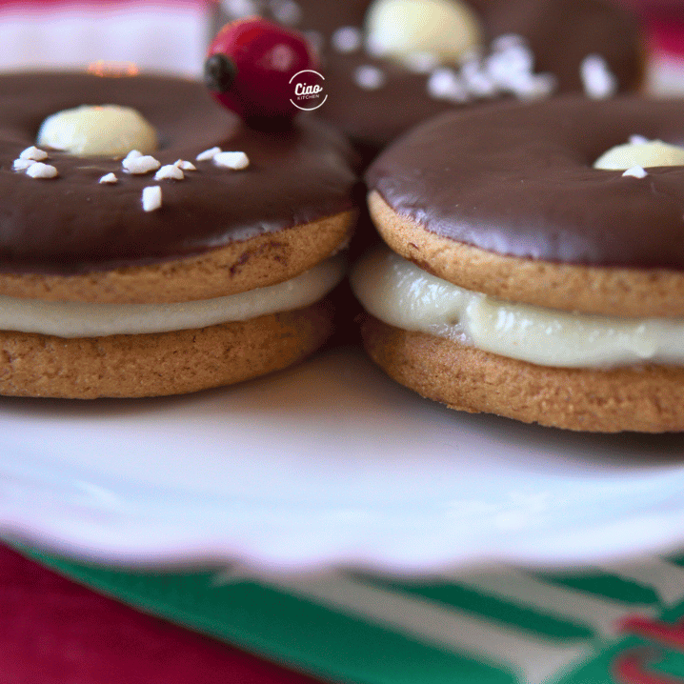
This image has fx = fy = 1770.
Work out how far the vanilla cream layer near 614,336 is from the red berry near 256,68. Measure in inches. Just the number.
2.2

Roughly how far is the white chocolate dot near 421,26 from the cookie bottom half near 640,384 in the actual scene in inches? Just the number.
3.7

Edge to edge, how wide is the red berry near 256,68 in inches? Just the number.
0.5

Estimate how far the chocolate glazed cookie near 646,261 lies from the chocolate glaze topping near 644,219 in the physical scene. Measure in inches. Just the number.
0.2

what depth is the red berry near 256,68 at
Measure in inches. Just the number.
8.4

